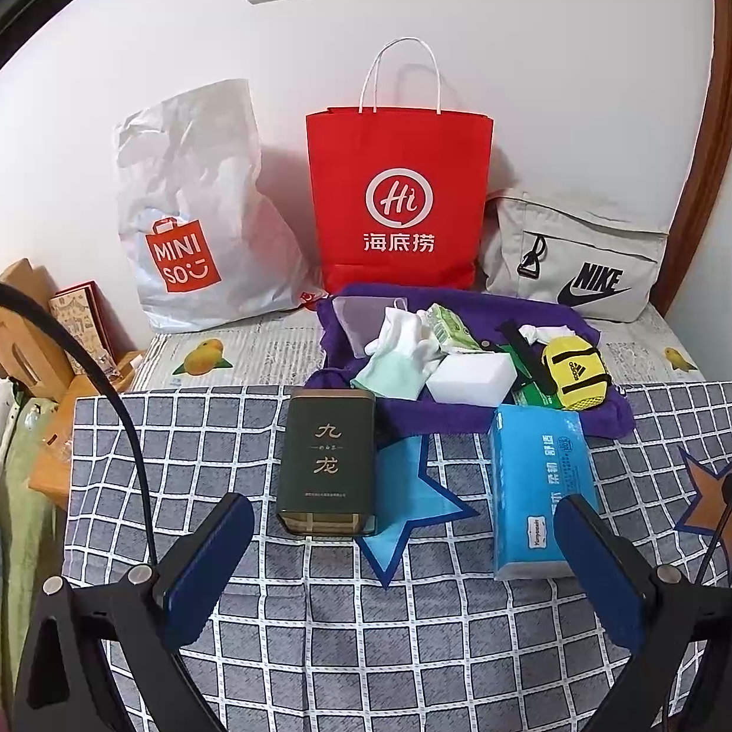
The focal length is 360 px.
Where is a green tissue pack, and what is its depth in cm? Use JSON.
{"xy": [453, 326], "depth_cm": 41.1}
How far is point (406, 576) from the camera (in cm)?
27.8
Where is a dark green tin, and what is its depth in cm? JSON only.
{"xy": [329, 462], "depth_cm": 28.0}
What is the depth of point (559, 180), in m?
0.52
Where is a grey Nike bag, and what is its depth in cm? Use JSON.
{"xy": [579, 259], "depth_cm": 45.8}
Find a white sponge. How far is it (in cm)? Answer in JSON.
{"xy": [471, 378], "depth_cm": 34.9}
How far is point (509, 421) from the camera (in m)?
0.32
